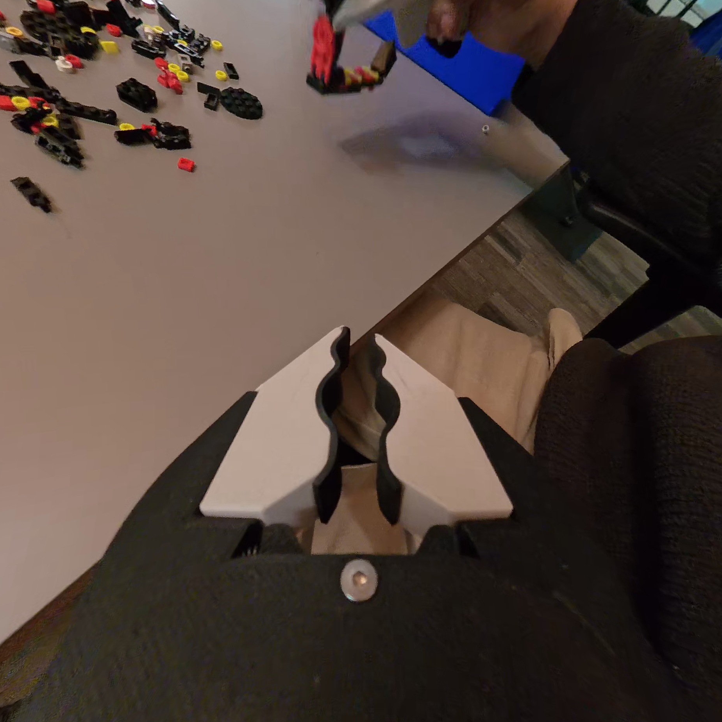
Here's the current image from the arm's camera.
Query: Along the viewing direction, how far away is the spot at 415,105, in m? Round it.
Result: Approximately 0.37 m
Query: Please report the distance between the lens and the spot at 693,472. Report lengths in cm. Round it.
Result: Approximately 16 cm
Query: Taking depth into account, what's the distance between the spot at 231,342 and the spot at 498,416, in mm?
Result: Approximately 222 mm
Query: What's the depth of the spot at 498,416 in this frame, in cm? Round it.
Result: Approximately 27 cm
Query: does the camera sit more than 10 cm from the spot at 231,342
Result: Yes
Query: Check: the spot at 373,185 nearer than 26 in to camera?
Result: Yes
